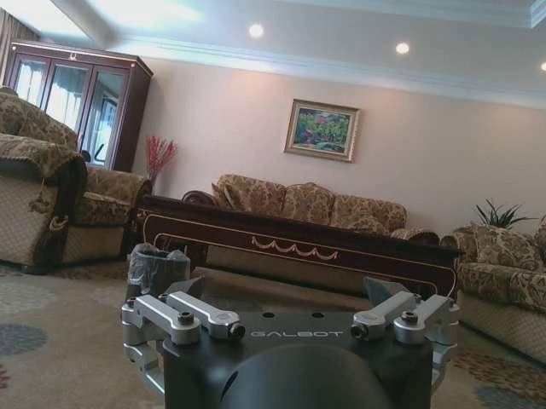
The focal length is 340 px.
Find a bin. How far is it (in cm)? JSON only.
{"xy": [156, 267], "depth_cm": 126.1}
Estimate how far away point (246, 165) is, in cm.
398.2
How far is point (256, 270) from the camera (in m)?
2.923
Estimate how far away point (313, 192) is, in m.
3.624
